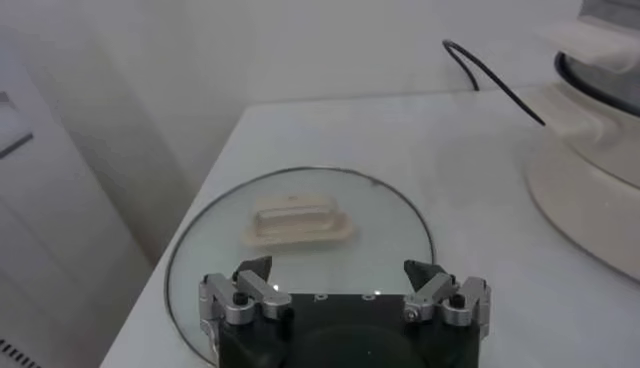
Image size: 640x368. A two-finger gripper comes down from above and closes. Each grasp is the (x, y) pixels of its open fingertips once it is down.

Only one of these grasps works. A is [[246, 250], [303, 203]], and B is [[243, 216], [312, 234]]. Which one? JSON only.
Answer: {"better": "A", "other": "slips"}

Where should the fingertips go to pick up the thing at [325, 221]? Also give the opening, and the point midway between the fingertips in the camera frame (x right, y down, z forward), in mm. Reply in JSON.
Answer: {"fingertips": [[313, 245], [338, 202]], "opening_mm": 65, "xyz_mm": [5, 37, 334]}

